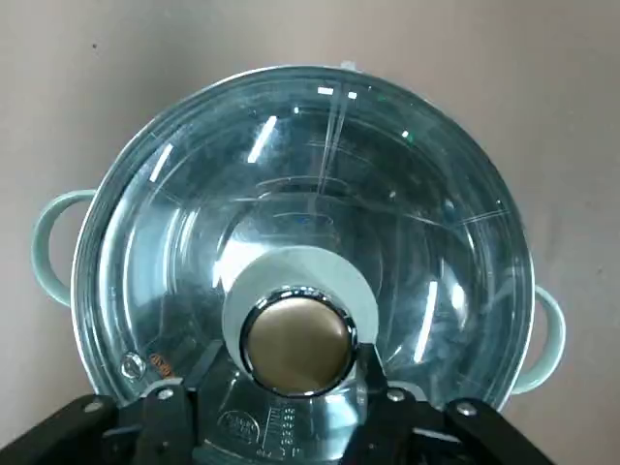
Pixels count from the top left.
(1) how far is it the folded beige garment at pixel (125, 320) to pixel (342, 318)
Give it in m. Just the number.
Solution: not in the image
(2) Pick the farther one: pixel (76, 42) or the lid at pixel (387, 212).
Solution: pixel (76, 42)
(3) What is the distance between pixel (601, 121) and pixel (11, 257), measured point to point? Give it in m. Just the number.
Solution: 0.526
